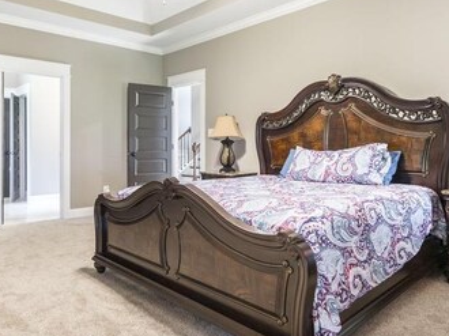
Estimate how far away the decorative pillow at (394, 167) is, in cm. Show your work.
Edge pixels: (395, 150), (388, 184)
Real size ≈ 30.7 cm
Size in the image = √((395 - 388)² + (184 - 150)²) = 35 px
Focal length ≈ 380 px
Distance from the camera = focal length · real size / size in the image = 380 · 30.7 / 35 = 333.3 cm
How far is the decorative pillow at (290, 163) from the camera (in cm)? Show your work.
Edge pixels: (298, 146), (280, 176)
Real size ≈ 36.9 cm
Size in the image = √((298 - 280)² + (176 - 146)²) = 35 px
Distance from the camera = focal length · real size / size in the image = 380 · 36.9 / 35 = 400.6 cm
